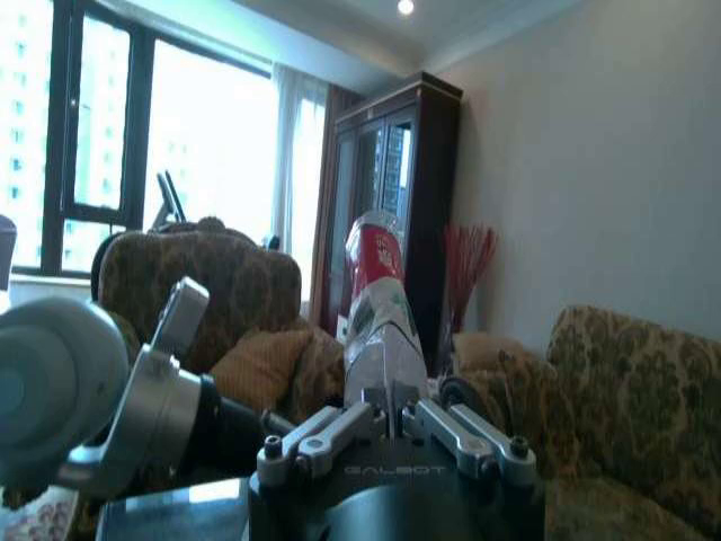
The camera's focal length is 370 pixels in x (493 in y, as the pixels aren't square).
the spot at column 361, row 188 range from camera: 3.66 meters
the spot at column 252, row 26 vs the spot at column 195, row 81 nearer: The spot at column 252, row 26
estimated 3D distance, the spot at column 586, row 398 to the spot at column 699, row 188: 0.89 meters
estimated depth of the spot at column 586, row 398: 1.69 meters
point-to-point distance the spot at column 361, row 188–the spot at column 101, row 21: 2.77 meters
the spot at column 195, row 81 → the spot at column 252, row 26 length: 1.11 meters
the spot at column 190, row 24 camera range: 3.36 meters
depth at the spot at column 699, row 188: 1.68 meters
